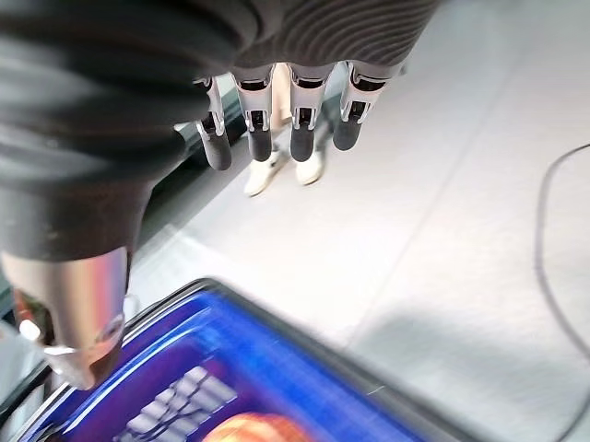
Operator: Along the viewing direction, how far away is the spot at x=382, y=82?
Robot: approximately 114 mm
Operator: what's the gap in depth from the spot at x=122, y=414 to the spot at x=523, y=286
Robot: approximately 258 mm
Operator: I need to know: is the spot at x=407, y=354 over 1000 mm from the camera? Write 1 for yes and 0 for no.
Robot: 0
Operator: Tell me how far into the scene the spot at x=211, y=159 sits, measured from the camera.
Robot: approximately 177 mm
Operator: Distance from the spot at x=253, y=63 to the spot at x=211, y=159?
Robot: approximately 102 mm
